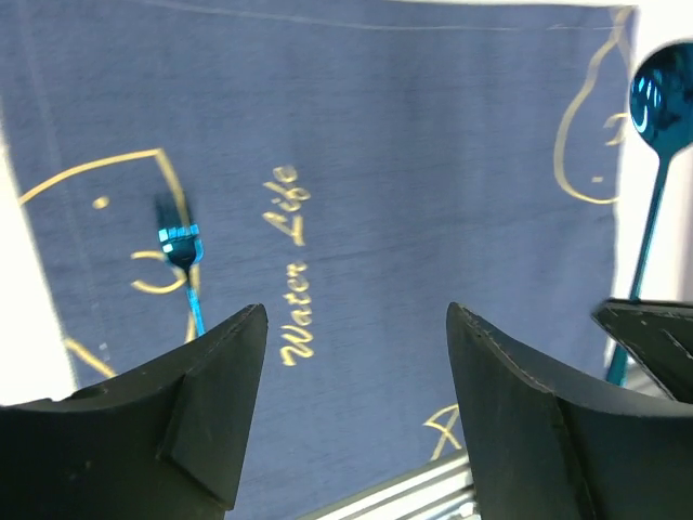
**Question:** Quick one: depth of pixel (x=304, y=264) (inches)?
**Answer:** Maybe 13.0 inches.

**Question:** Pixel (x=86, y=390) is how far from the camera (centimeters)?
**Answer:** 7.7 centimeters or so.

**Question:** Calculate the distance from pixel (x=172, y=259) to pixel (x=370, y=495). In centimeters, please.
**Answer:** Around 29.5 centimeters, point to point.

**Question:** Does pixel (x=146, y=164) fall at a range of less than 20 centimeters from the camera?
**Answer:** no

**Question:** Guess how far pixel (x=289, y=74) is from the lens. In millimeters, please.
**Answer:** The depth is 297 millimeters.

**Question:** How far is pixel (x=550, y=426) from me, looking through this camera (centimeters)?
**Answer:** The depth is 6.9 centimeters.

